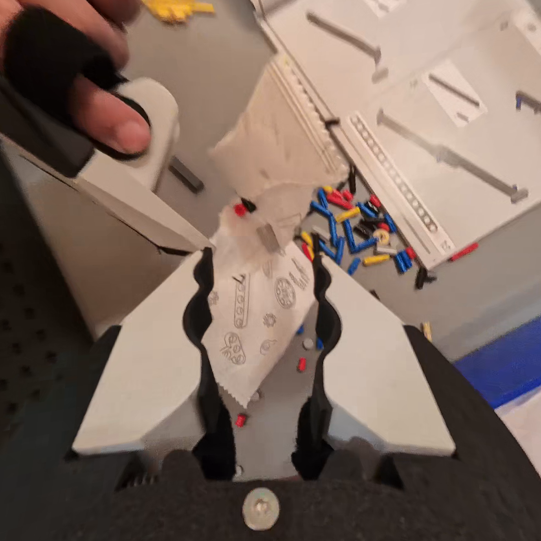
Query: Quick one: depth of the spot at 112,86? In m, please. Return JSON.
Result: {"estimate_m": 0.135}
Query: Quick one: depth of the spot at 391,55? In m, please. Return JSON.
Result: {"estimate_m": 0.284}
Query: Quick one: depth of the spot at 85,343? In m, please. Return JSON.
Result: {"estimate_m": 0.261}
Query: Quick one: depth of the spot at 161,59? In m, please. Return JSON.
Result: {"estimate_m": 0.304}
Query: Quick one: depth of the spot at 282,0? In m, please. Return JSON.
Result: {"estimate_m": 0.294}
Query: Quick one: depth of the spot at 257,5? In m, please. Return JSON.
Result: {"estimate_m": 0.287}
